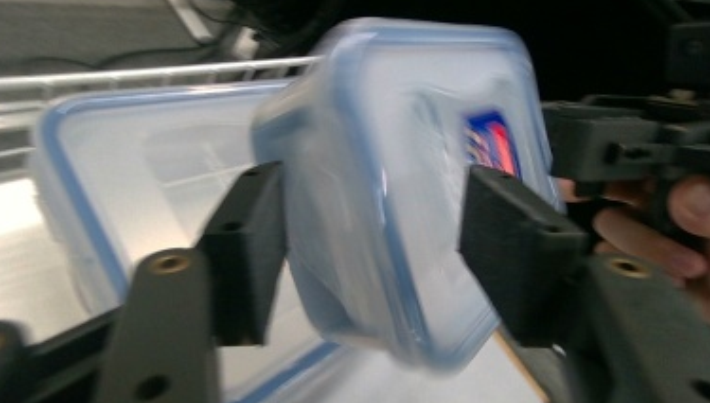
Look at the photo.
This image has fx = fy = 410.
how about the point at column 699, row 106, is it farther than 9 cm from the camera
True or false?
true
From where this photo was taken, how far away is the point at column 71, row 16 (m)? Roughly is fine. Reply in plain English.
Relative to the camera, the point at column 71, row 16 sits at a depth of 1.38 m.
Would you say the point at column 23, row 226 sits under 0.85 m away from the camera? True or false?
true
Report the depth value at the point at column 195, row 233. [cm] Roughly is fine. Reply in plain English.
Seen from the camera, the point at column 195, row 233 lies at a depth of 14 cm.
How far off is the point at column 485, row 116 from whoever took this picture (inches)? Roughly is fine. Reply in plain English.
The point at column 485, row 116 is at a depth of 6 in.
